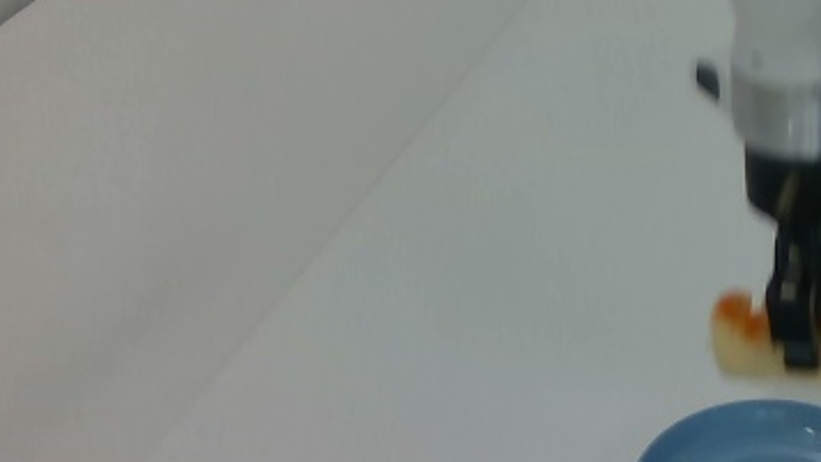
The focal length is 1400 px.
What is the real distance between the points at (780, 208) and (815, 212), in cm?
2.0
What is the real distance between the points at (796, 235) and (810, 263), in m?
0.02
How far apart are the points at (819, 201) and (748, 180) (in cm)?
4.7
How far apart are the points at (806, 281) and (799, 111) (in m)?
0.13
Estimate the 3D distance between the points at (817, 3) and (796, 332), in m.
0.21
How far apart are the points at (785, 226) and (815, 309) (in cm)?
7.0
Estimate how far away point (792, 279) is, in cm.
84.1
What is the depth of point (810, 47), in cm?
76.3
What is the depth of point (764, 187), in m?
0.83
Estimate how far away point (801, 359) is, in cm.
90.1
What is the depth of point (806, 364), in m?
0.90
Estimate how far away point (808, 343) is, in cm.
86.5
